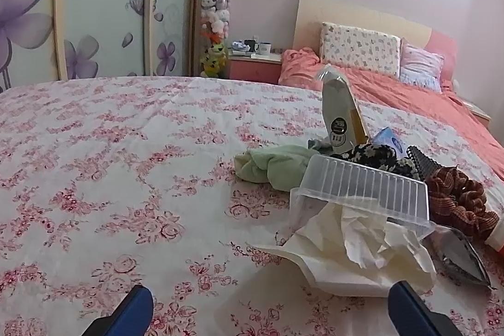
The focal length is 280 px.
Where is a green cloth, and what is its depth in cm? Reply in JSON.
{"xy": [281, 166], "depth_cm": 24.2}
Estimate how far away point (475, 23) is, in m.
1.779
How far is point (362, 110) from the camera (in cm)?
47.9
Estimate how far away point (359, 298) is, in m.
0.183
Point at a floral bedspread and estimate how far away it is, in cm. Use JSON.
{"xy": [64, 195], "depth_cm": 21.8}
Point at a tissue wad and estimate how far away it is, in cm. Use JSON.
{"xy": [348, 251], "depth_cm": 14.4}
